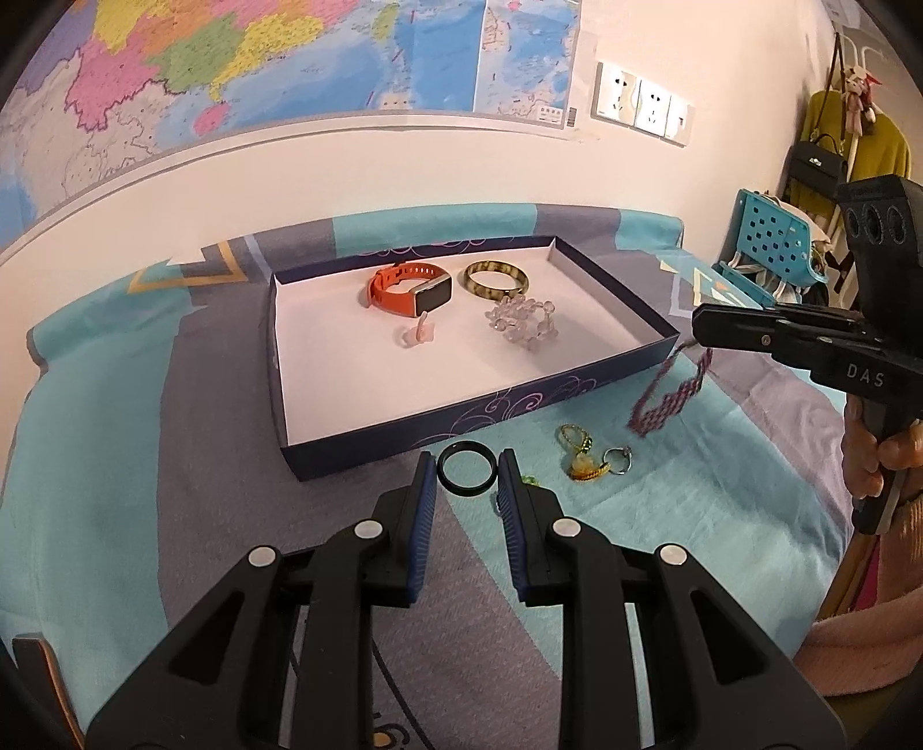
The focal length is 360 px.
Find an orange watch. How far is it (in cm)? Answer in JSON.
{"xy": [434, 292], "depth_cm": 27.6}
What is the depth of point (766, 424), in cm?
22.6
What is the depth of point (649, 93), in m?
0.359
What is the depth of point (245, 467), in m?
0.169
